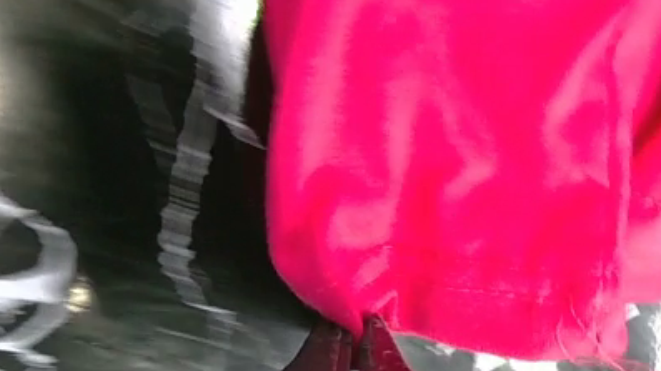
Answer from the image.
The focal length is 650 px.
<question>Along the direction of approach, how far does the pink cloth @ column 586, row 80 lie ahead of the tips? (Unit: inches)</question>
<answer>about 1.3 in</answer>
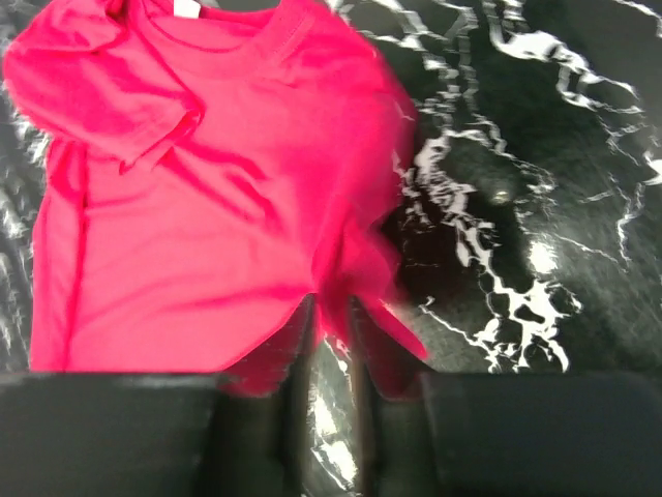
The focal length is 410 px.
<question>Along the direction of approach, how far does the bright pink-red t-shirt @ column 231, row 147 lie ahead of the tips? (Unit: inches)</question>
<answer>about 7.2 in</answer>
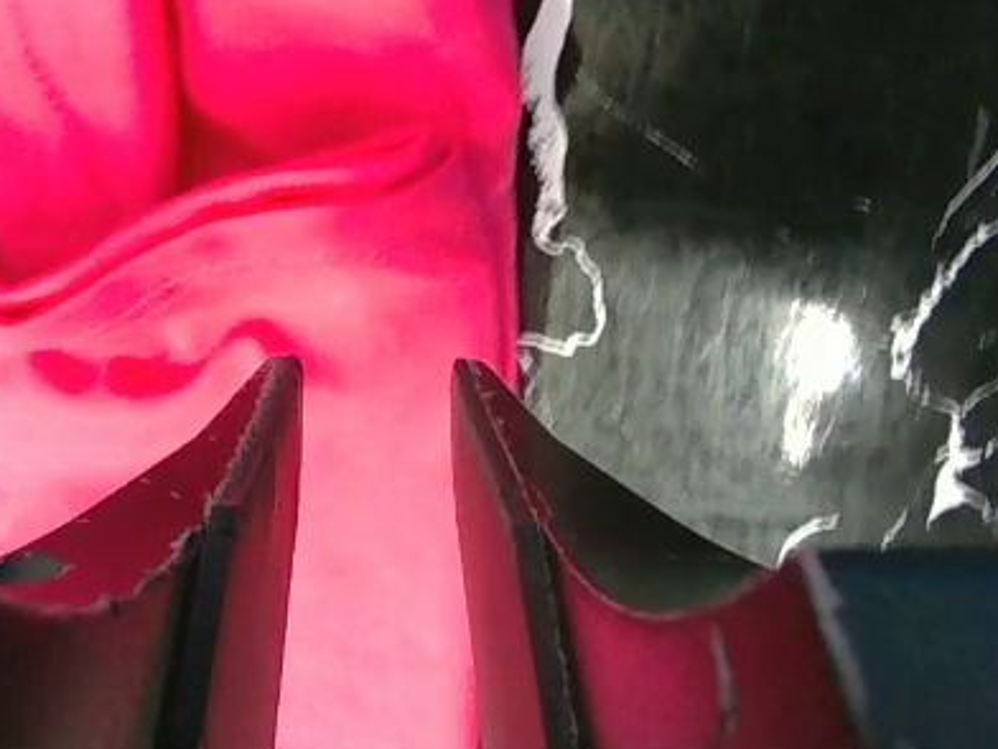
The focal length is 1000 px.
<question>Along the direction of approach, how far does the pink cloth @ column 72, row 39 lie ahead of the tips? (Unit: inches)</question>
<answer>about 2.3 in</answer>
